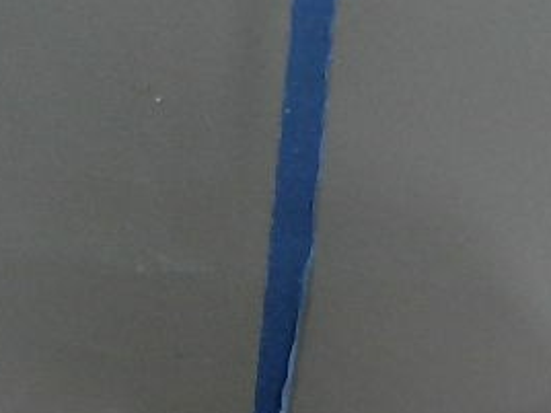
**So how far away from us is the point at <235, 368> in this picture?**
It's roughly 0.21 metres from the lens.

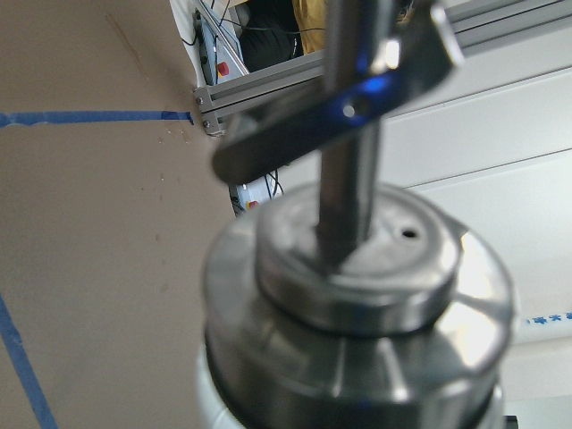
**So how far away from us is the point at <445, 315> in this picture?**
It's roughly 0.11 metres from the lens.

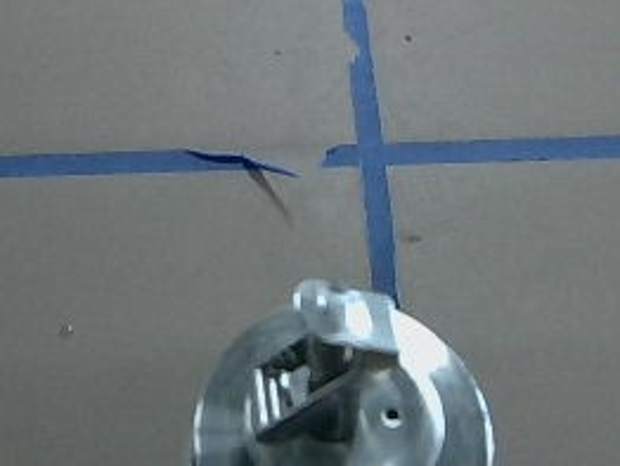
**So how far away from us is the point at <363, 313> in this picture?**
It's roughly 0.16 metres from the lens.

